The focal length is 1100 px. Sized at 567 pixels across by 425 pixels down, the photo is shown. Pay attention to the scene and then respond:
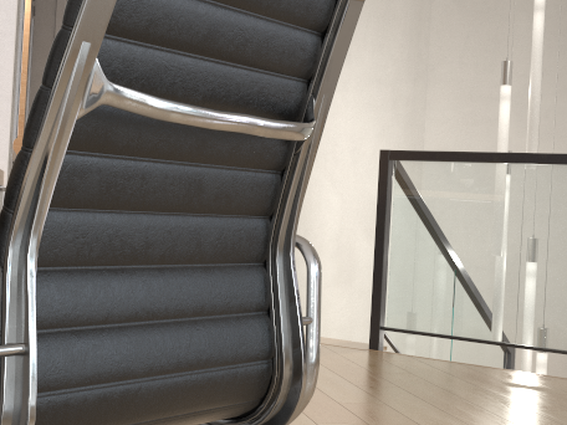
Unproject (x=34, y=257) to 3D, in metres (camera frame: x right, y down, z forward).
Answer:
(-0.23, 0.04, 0.99)

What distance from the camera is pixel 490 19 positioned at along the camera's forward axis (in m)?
8.28

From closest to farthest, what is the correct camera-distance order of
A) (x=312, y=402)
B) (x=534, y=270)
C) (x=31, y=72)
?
(x=312, y=402)
(x=534, y=270)
(x=31, y=72)

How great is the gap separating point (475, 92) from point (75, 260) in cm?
741

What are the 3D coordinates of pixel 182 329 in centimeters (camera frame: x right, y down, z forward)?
(-11, 13, 122)

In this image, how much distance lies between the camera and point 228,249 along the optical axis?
1.30 m

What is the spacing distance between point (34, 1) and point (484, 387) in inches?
174

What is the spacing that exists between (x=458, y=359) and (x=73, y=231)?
561cm

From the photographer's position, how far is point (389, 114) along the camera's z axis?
7707 mm

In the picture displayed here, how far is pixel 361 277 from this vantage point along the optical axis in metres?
7.48

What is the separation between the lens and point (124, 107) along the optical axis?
3.32 ft

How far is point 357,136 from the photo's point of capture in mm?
7338

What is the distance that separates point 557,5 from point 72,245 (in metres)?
7.80

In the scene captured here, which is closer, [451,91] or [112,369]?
[112,369]

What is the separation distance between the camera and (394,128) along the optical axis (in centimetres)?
778

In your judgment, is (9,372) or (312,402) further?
(312,402)

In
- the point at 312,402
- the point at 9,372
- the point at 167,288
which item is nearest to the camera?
the point at 9,372

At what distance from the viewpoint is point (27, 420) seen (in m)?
0.97

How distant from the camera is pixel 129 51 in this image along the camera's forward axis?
3.45ft

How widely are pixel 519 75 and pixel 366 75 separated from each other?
151cm

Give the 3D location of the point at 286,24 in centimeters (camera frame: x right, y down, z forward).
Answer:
(0, -21, 125)

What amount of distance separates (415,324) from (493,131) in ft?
10.3

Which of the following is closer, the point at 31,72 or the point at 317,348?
the point at 317,348
